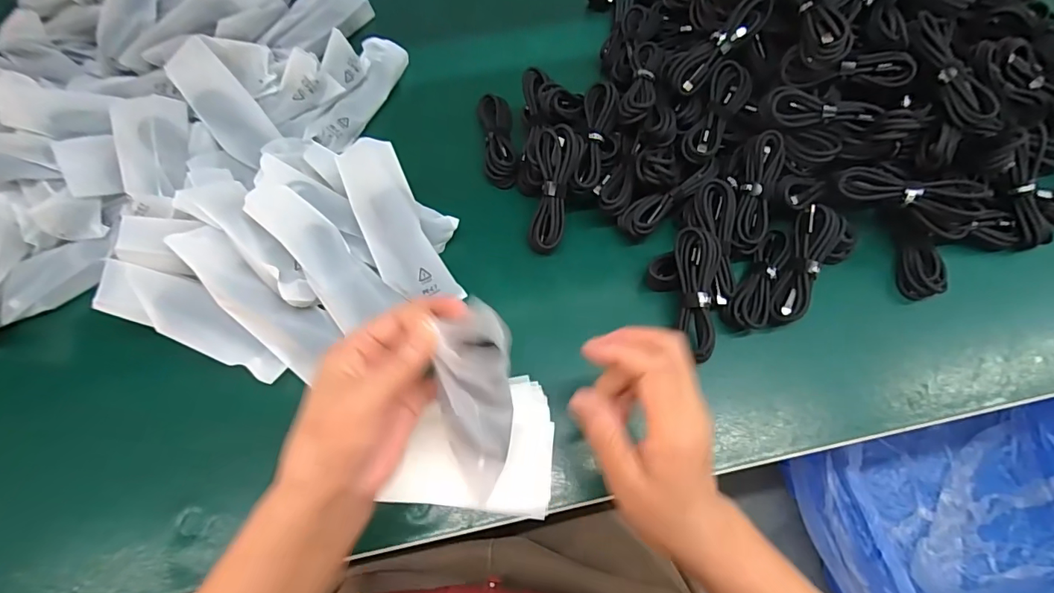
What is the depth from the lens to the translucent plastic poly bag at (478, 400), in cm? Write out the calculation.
Edges: (472, 296), (480, 503)
Physical span across the view ≈ 13.5 cm
Span in pixels = √((480 − 472)² + (503 − 296)²) = 207 px
Focal length ≈ 470 px
Distance = focal length × physical span ÷ span in pixels = 470 × 13.5 ÷ 207 = 30.7 cm
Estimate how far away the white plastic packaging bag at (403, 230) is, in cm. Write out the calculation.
Edges: (356, 141), (433, 294)
Physical span across the view ≈ 14.6 cm
Span in pixels = √((433 − 356)² + (294 − 141)²) = 171 px
Distance = focal length × physical span ÷ span in pixels = 470 × 14.6 ÷ 171 = 40.1 cm
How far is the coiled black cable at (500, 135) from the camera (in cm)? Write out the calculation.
Edges: (491, 94), (504, 189)
Physical span across the view ≈ 10.0 cm
Span in pixels = √((504 − 491)² + (189 − 94)²) = 96 px
Distance = focal length × physical span ÷ span in pixels = 470 × 10.0 ÷ 96 = 49.0 cm
